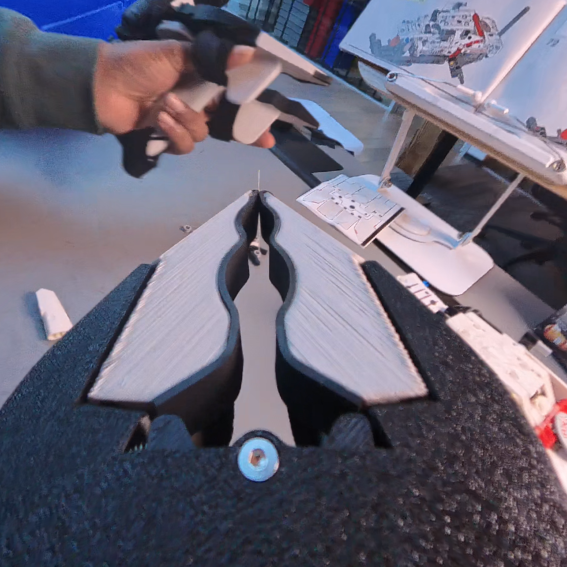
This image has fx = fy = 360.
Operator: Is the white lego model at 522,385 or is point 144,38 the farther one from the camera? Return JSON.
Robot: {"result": "point 144,38"}
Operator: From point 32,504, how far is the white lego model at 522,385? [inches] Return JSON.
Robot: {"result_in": 9.4}
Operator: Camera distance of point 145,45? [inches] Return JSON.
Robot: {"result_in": 9.5}
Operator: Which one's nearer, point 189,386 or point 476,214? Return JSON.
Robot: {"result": "point 189,386"}
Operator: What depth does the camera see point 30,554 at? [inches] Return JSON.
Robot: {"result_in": 1.8}
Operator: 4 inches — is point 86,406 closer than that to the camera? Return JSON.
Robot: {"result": true}
